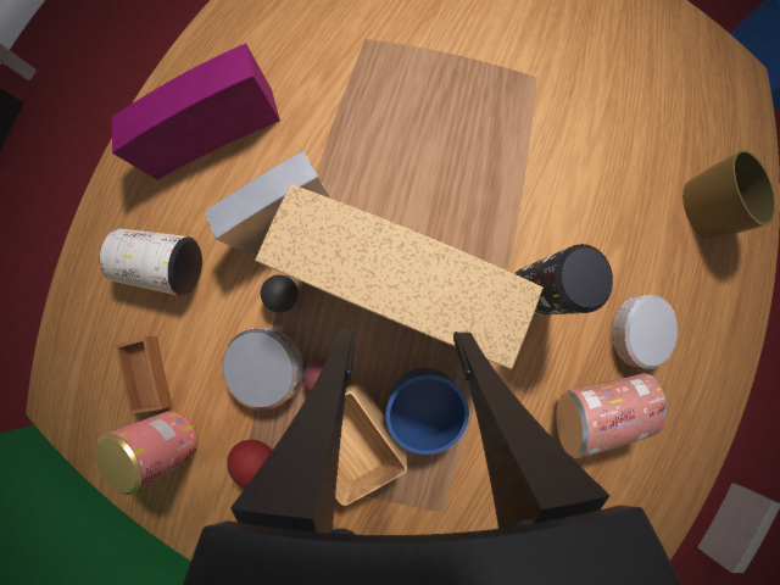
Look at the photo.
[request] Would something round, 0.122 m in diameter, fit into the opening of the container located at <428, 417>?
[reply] no
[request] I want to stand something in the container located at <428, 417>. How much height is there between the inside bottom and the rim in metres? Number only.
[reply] 0.050
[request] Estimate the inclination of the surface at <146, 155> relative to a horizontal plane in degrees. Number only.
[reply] 90
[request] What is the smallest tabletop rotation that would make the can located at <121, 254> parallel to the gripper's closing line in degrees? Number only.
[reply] 8
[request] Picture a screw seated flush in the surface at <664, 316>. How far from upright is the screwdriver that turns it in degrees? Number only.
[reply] 0
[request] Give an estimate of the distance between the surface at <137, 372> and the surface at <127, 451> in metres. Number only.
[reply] 0.152
